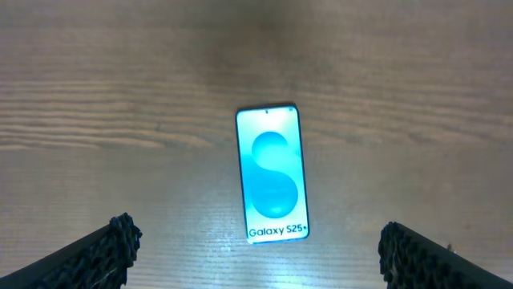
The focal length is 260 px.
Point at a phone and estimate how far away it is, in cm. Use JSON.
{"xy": [268, 123], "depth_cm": 30.5}
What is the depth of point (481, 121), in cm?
32.4
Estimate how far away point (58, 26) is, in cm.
30.7
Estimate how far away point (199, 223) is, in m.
0.31
